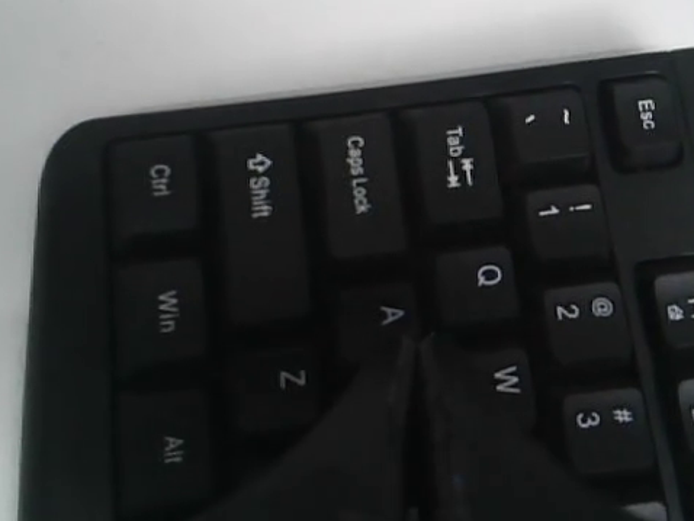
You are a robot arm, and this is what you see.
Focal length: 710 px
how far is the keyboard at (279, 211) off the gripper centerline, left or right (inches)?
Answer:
1.0 inches to the left, roughly.
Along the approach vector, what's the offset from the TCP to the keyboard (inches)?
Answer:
I'd say 1.0 inches.
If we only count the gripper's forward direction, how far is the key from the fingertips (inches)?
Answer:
0.6 inches ahead.
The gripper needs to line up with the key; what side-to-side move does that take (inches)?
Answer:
About 0.2 inches to the left, I think.
